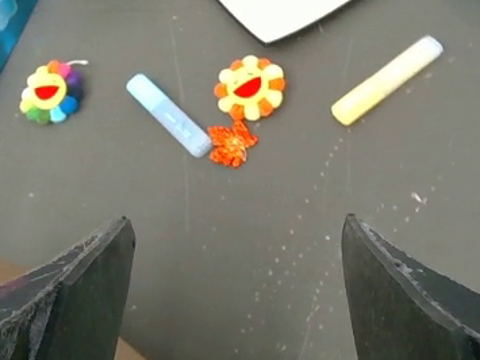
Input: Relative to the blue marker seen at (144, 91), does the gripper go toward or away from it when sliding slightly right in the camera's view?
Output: Away from.
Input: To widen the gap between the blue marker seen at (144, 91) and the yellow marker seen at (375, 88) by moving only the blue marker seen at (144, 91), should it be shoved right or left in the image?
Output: Left.
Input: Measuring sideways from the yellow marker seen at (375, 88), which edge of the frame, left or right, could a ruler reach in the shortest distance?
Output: Right.
